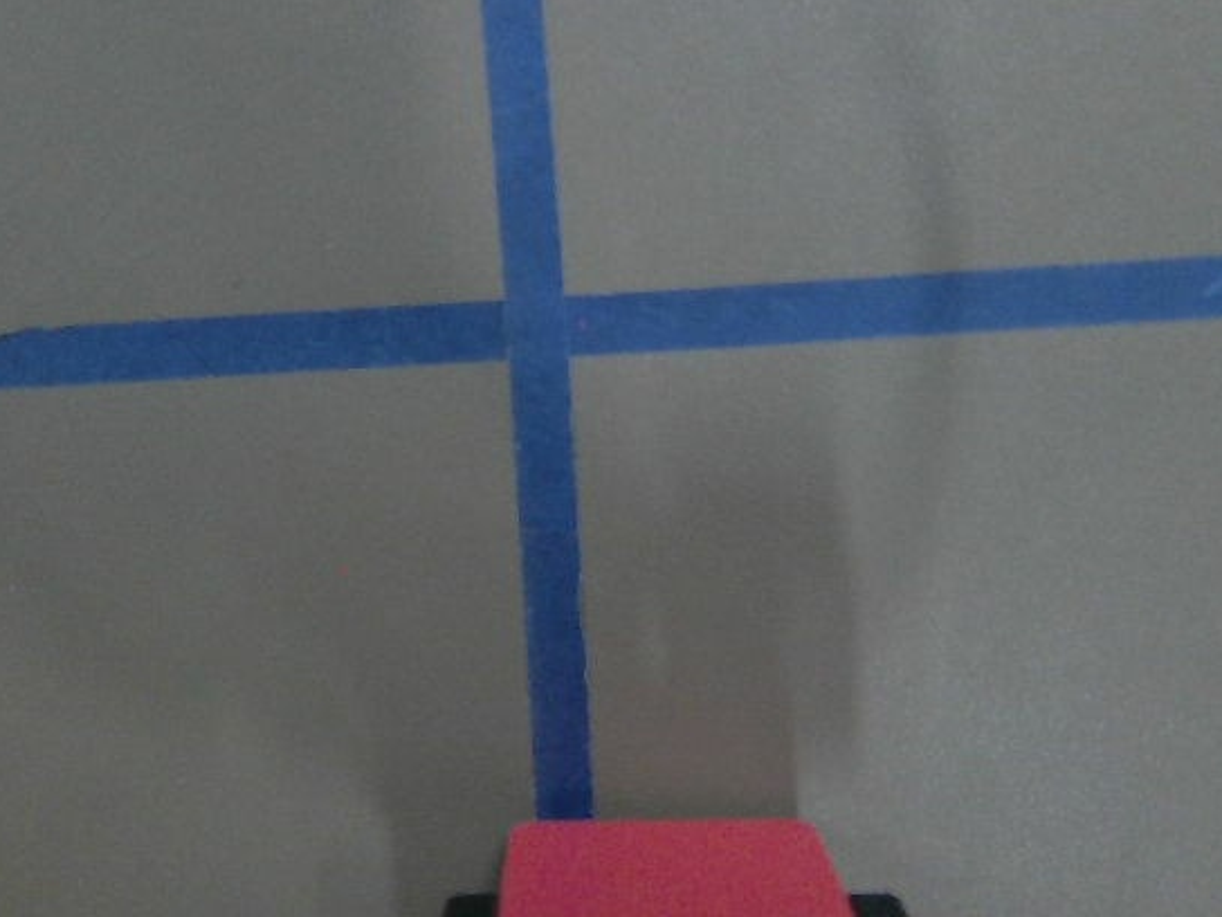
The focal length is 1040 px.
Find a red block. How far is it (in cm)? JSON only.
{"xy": [657, 868], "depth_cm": 15.4}
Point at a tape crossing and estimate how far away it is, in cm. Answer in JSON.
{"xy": [533, 322], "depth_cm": 17.5}
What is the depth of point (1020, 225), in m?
0.171
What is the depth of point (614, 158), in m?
0.174
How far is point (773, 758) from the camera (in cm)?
17.7
